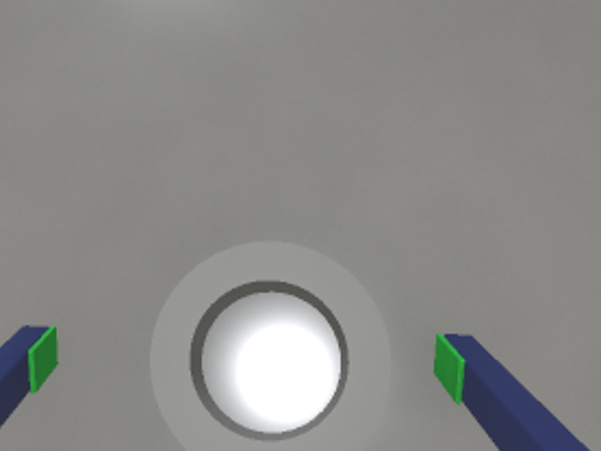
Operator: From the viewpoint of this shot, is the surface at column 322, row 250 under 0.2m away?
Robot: yes
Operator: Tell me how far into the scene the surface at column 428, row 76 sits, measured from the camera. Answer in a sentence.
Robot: The depth is 0.162m.
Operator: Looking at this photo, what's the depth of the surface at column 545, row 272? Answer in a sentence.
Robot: Its depth is about 0.152m.
